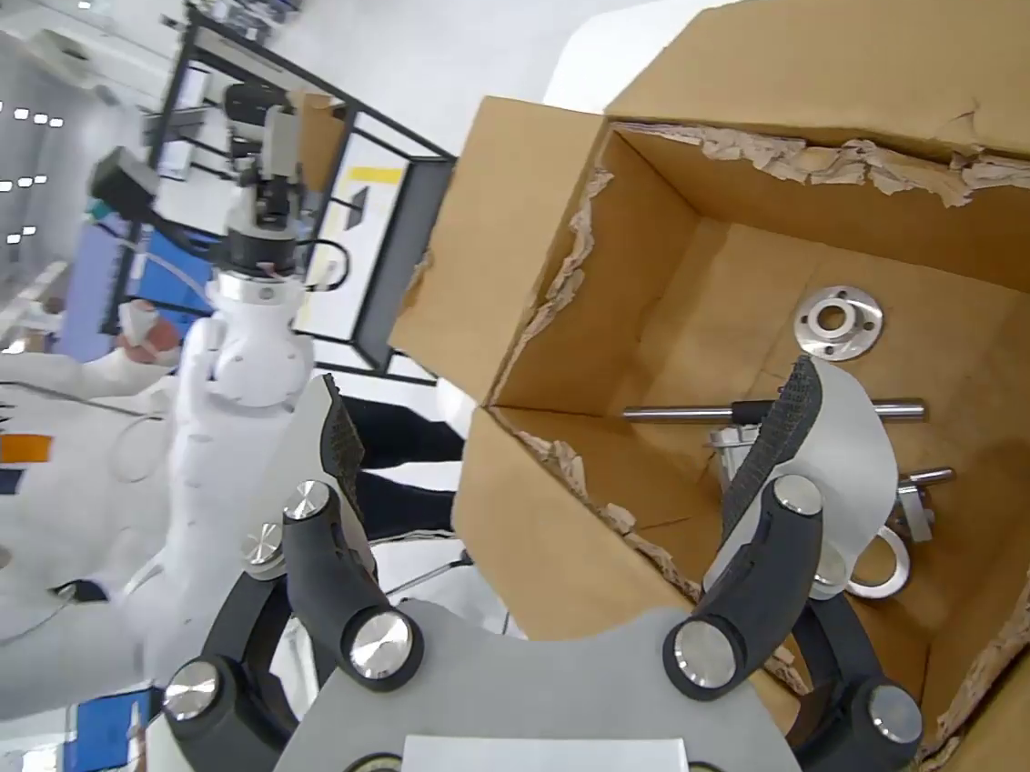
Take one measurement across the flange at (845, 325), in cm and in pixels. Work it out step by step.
Actual size ≈ 5.9 cm
Endpoints: (799, 308), (879, 338)
Size in pixels = √((879 - 799)² + (338 - 308)²) = 85 px
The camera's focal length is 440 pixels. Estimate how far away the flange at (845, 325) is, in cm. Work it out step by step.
Distance = focal length · actual size / size in pixels = 440 · 5.9 / 85 = 30.5 cm
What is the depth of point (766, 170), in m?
0.24
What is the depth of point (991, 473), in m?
0.25
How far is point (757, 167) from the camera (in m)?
0.25
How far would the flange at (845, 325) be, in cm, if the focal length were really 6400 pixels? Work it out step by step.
Distance = focal length · actual size / size in pixels = 6400 · 5.9 / 85 = 444.2 cm
